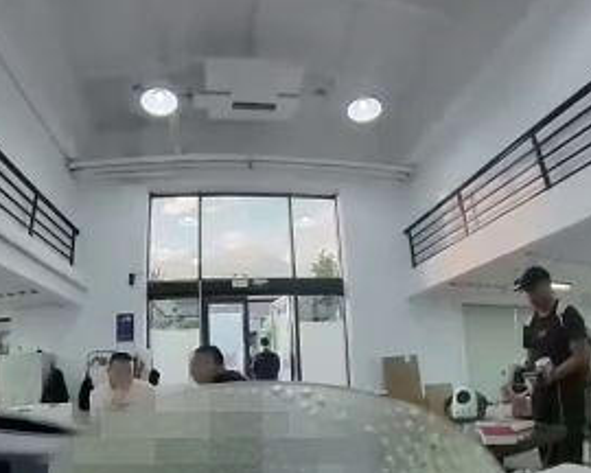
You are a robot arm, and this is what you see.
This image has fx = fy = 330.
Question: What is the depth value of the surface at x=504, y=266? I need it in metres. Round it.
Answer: 4.37

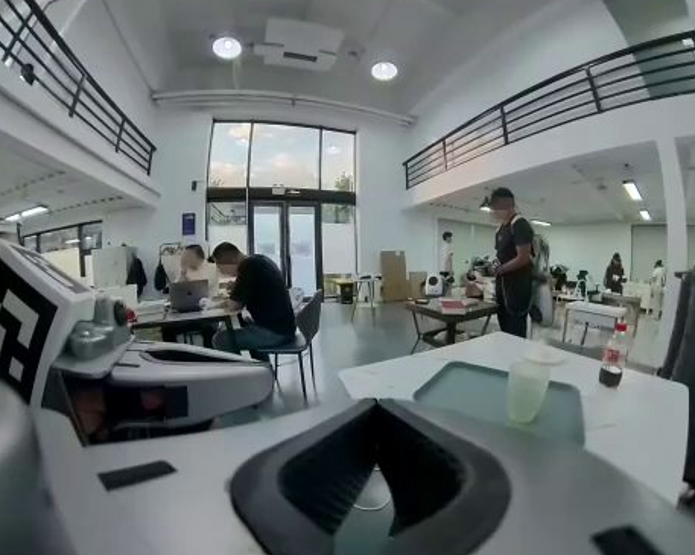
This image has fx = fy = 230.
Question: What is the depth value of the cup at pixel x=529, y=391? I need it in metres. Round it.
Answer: 0.30

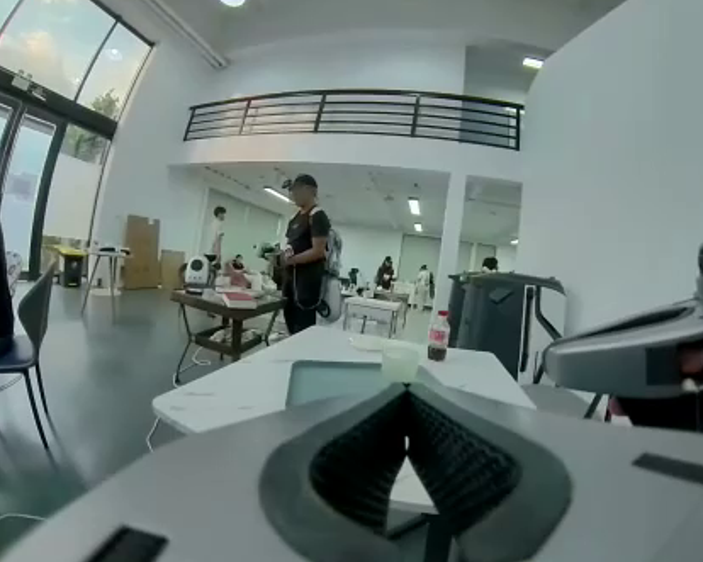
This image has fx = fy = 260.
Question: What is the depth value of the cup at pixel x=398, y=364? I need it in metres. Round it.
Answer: 0.49

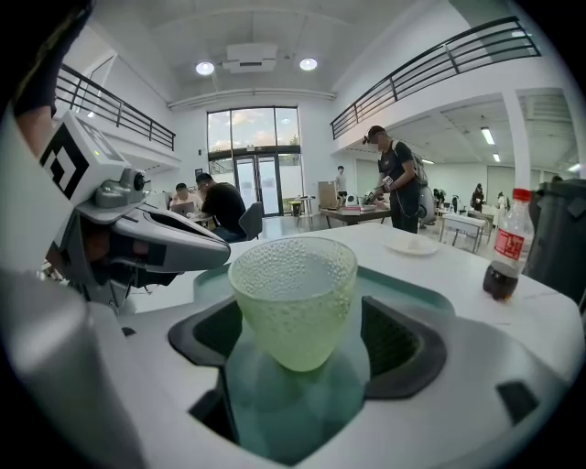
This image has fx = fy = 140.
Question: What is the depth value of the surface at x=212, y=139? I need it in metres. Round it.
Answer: 4.10

